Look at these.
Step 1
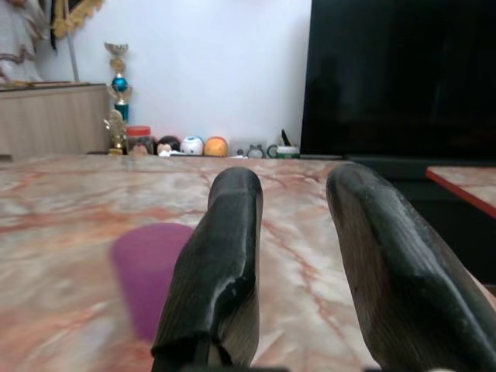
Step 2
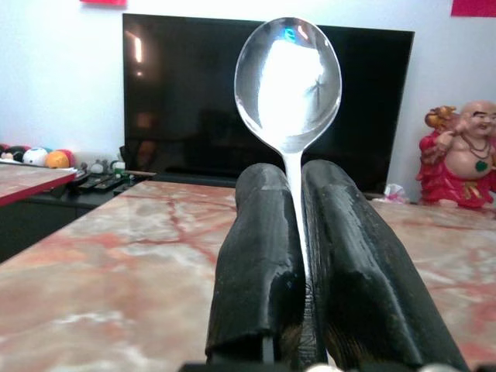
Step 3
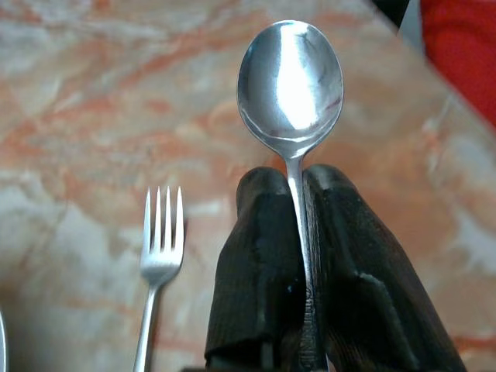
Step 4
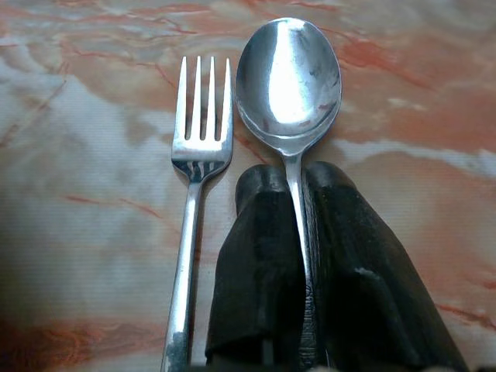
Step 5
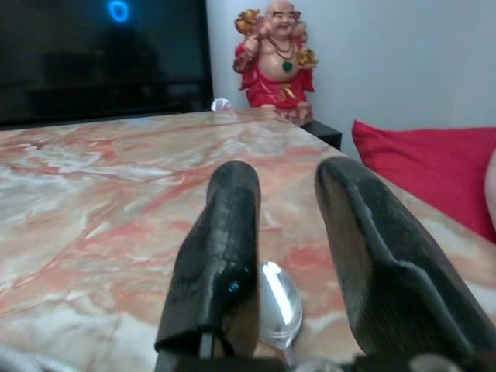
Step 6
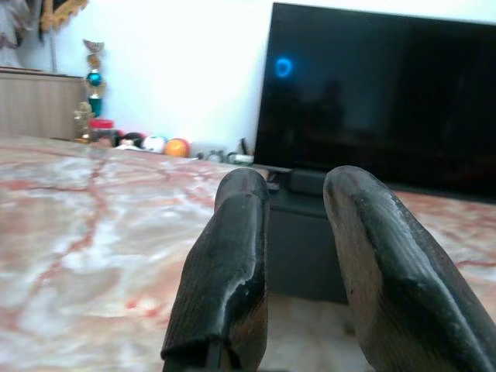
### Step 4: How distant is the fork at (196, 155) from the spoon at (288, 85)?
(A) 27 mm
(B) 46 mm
B

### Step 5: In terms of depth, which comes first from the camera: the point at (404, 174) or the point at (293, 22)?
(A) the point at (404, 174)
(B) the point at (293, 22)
A

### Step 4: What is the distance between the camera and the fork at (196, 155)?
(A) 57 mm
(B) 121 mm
B

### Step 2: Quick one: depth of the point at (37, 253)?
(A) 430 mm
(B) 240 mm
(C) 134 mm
A

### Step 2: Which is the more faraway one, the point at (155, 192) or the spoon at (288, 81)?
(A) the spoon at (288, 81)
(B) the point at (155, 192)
B

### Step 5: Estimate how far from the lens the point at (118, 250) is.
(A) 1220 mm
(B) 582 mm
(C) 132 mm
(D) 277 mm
D

